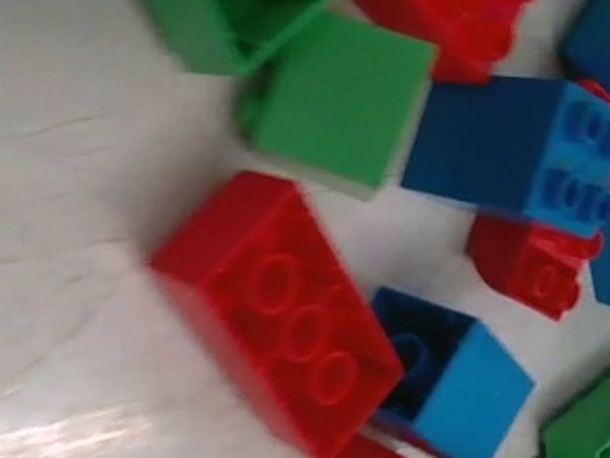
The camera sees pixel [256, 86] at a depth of 185mm.
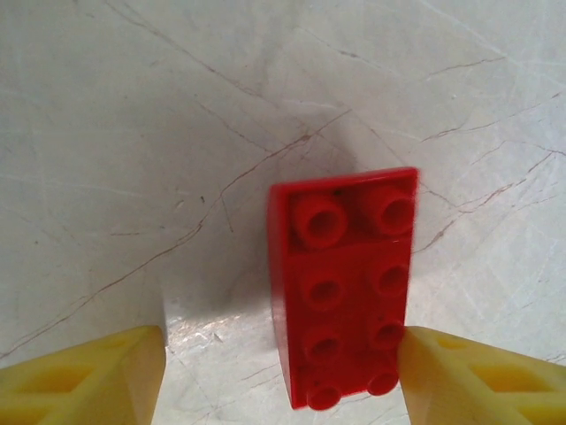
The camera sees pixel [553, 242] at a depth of 120mm.
